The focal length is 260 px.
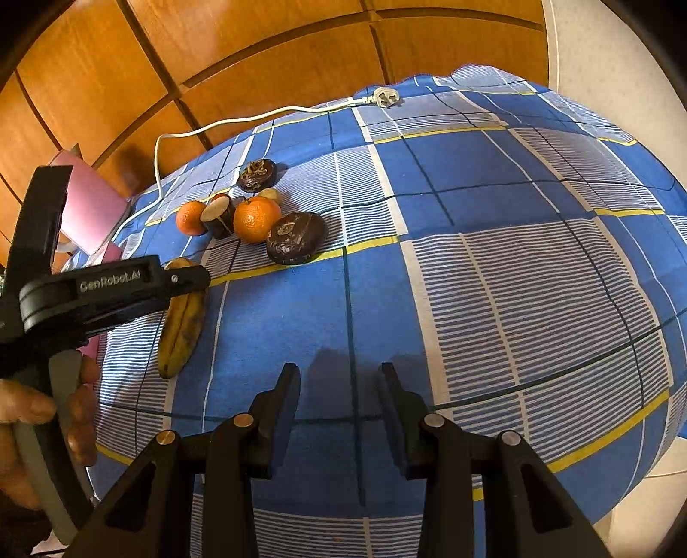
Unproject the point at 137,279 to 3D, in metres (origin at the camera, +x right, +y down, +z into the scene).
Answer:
(-0.096, -0.010, 0.100)

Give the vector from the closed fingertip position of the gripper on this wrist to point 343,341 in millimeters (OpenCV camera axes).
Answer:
(2, -14, 10)

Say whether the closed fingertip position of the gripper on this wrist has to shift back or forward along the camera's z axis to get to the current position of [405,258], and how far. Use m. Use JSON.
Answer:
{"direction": "forward", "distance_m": 0.029}

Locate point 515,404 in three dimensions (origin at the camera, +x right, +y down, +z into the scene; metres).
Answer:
(0.082, 0.048, 0.094)

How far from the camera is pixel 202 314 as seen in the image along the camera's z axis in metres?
0.17

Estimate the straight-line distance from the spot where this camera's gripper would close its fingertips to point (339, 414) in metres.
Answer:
0.02

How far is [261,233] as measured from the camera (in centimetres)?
19.5

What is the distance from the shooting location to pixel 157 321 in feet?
0.64

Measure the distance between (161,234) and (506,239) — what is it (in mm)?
375

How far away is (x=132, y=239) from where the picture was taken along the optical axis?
0.31m

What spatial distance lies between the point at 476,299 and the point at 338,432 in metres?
0.10

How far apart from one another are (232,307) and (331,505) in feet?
0.46

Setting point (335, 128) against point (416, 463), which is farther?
point (335, 128)

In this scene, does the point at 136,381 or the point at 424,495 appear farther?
the point at 136,381

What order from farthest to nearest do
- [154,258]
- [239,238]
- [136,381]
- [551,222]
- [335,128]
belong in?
[335,128] > [239,238] > [136,381] > [551,222] > [154,258]

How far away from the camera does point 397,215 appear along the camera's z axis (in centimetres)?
18.2

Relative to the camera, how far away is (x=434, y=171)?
0.20 meters

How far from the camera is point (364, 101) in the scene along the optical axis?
312 mm

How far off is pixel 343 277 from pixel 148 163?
58.9cm

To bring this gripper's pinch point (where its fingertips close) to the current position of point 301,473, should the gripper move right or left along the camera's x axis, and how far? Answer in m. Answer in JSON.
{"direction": "left", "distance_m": 0.019}

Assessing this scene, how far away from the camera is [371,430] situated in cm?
11.0

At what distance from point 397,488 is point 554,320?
118 millimetres

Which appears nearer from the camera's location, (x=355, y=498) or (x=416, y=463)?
(x=416, y=463)

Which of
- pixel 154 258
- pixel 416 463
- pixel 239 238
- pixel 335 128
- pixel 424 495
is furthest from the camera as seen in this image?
pixel 335 128

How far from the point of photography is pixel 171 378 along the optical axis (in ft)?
0.49

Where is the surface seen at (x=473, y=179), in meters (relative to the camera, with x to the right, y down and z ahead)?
(0.113, -0.100, 0.183)

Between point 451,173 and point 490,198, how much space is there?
45 mm
